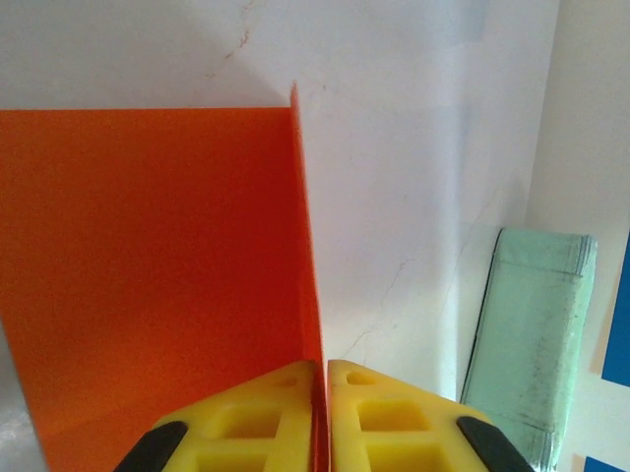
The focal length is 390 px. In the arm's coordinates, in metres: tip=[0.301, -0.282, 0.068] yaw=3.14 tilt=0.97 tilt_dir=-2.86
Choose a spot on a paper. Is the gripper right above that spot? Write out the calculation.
Paper: at (157, 257)
Spot straight below the gripper: (201, 331)
Error right in the image: about -0.011 m
Error up in the image: about 0.027 m
Image right, in the arm's axes = (cos(yaw), sin(yaw)) = (cos(3.14), sin(3.14)) = (-1.000, 0.002)
Image up, in the arm's axes = (-sin(yaw), cos(yaw)) = (-0.002, -1.000)
Move = error right * image right + error up * image up = -0.011 * (-1.000, 0.002) + 0.027 * (-0.002, -1.000) = (0.011, -0.027) m
New position = tip + move = (0.301, -0.282) + (0.011, -0.027) = (0.312, -0.309) m
Distance to move = sqrt(0.011^2 + (-0.027)^2) = 0.029 m
Lined up (within 0.02 m)? 0.029 >= 0.02, so no
